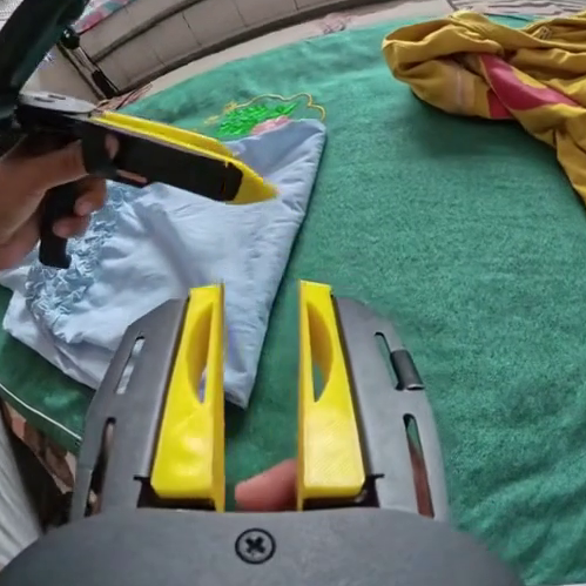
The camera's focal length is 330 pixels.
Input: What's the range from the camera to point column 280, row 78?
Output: around 0.587m
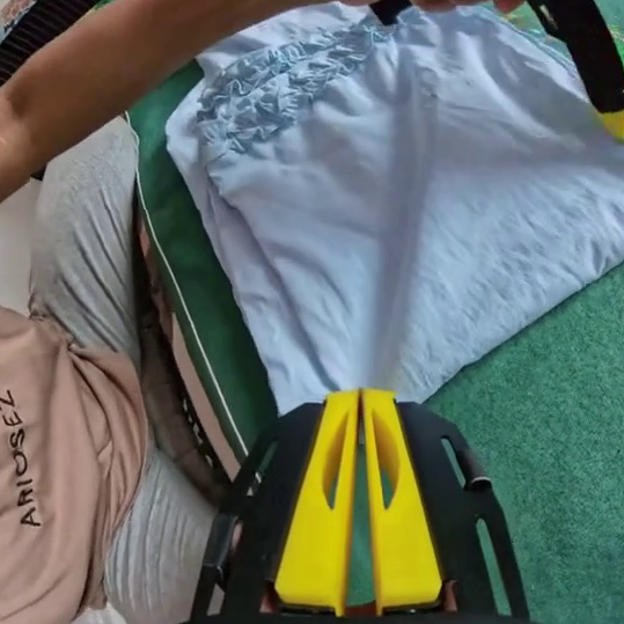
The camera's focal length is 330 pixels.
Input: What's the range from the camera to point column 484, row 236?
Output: around 0.213m
